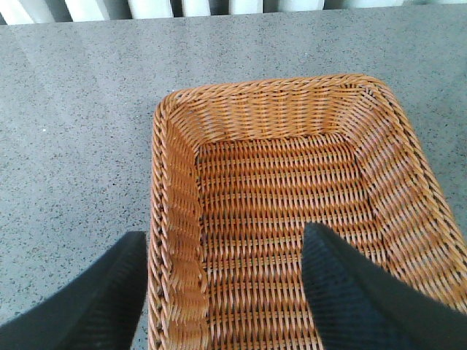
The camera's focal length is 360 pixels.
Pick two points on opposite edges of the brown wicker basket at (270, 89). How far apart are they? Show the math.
Real span ≈ 25.1 cm
Edges: (151, 212), (450, 212)
Span in pixels = 450 - 151 = 299 px
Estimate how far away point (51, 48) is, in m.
0.506
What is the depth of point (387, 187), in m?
0.349
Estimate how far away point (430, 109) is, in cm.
44.7
